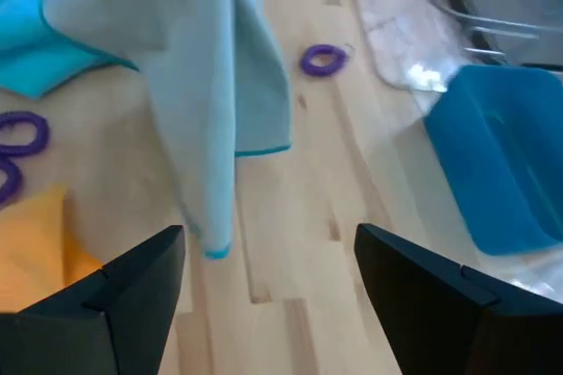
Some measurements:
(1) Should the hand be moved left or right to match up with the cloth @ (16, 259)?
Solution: left
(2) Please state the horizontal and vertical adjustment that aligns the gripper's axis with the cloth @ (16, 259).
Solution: left: 12.1 centimeters / down: 3.5 centimeters
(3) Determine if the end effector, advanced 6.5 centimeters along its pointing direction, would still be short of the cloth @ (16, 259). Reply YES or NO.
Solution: NO
